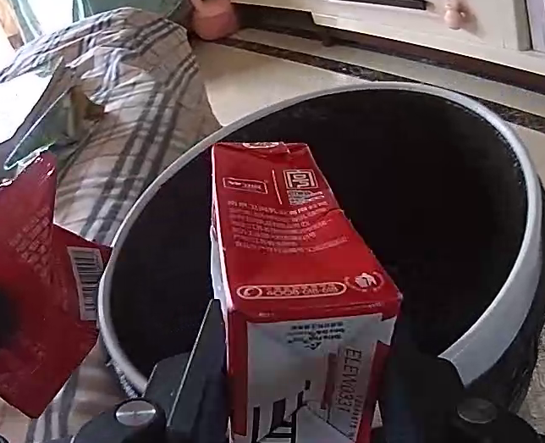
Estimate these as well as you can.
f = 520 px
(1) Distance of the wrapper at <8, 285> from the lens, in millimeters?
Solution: 153 millimeters
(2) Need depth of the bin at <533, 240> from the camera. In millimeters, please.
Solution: 167 millimeters
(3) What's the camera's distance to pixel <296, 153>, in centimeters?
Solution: 15.8 centimeters
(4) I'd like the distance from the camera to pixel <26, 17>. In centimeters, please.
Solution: 207.6 centimeters
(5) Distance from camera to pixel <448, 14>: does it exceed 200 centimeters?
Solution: no
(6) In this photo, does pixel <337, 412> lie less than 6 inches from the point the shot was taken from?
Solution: yes
